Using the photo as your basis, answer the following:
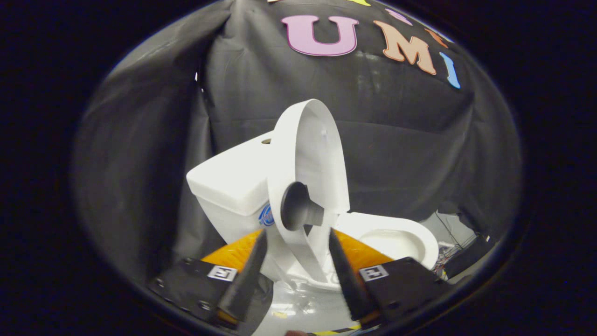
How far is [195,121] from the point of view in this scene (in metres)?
0.434

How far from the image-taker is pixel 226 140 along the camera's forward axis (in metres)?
0.550

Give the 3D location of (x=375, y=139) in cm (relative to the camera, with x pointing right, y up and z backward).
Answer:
(31.1, 16.6, -57.8)

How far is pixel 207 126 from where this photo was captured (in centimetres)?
47.6

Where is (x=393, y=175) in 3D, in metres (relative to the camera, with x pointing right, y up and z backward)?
(0.463, -0.007, -0.674)

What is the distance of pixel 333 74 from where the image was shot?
0.439 metres

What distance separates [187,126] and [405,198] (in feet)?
3.799

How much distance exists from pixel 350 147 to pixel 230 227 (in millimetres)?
541

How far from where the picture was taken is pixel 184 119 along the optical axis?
1.280 feet

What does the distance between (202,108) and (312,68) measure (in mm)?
444

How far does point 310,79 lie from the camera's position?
45.1 centimetres

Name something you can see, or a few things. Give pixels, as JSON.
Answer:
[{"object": "raised white plastic toilet lid", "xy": [311, 154]}]

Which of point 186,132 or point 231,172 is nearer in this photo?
point 231,172

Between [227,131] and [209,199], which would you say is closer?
[209,199]

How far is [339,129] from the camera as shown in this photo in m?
0.557

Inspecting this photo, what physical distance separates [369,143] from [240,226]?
587 mm

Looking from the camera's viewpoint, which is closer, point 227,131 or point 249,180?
point 249,180

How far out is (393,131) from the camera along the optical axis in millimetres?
558
